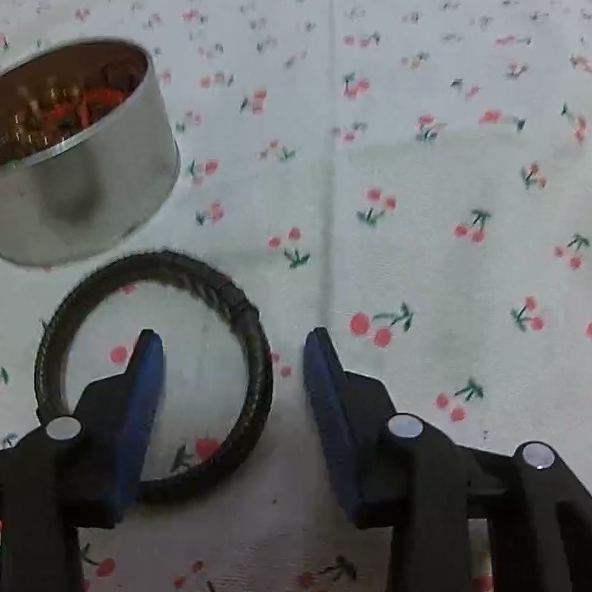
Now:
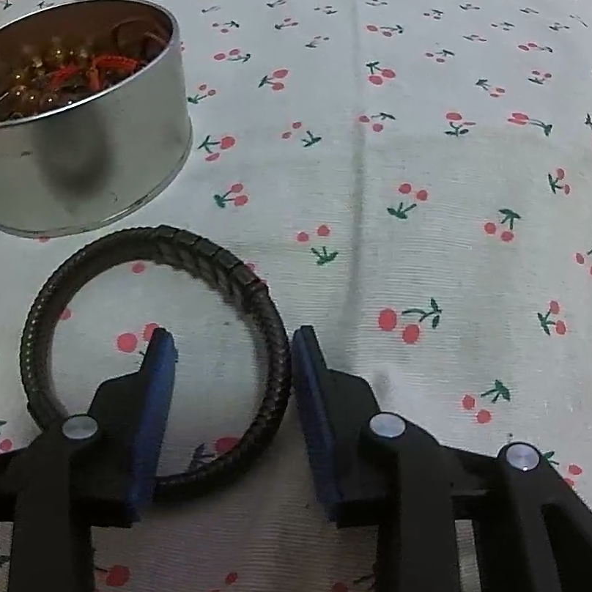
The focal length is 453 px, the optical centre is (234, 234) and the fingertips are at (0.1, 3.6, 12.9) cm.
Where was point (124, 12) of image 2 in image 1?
[110, 51]
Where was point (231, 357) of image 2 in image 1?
[215, 366]
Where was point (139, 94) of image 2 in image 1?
[122, 128]
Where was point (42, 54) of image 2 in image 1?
[38, 96]
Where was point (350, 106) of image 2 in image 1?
[326, 120]
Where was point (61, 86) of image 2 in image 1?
[57, 123]
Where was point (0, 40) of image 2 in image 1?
out of view
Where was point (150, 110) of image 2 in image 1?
[134, 142]
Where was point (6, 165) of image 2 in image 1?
[9, 205]
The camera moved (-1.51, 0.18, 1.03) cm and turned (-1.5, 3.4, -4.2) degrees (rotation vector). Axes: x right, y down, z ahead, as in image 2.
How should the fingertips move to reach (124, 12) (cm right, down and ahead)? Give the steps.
Same point in image 1: (110, 51)
Lens distortion: significant, but it mostly cancels in the depth
With the camera's turn undone = (110, 51) rotated by (1.5, -3.4, 4.2) degrees = (94, 24)
Disparity in x = 94 - 124 = -30 px
Pixels from centre = 94 - 234 = -140 px
Depth = (focal length * move right - pixels from centre * move ahead) / disparity = (453 * (-1.51) - (-140) * 1.03) / (-30) = (-684.03 - (-144.2)) / (-30) = -539.83 / (-30) = 18.0 cm
Right of the camera: about -4.9 cm
Down from the camera: about -9.9 cm
From the fingertips = (right, down, depth) - fingertips = (-4.9, -9.9, 18.0) - (0.1, 3.6, 12.9) = (-5.0, -13.5, 5.1) cm
Between the fingers? no
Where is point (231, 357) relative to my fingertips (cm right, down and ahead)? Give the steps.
Same point in image 1: (215, 366)
Lens distortion: small
With the camera's turn undone = (215, 366) rotated by (1.5, -3.4, 4.2) degrees = (179, 351)
Disparity in x = 179 - 231 = -52 px
Pixels from centre = 179 - 234 = -55 px
Depth = (focal length * move right - pixels from centre * move ahead) / disparity = (453 * (-1.51) - (-55) * 1.03) / (-52) = (-684.03 - (-56.65)) / (-52) = -627.38 / (-52) = 12.1 cm
Right of the camera = (x - centre x) * depth / focal length = (231 - 234) * 12.1 / 453 = -0.1 cm
Down from the camera = (y - centre y) * depth / focal length = (357 - 234) * 12.1 / 453 = 3.3 cm
From the fingertips = (right, down, depth) - fingertips = (-0.1, 3.3, 12.1) - (0.1, 3.6, 12.9) = (-0.2, -0.3, -0.8) cm
Between the fingers? yes
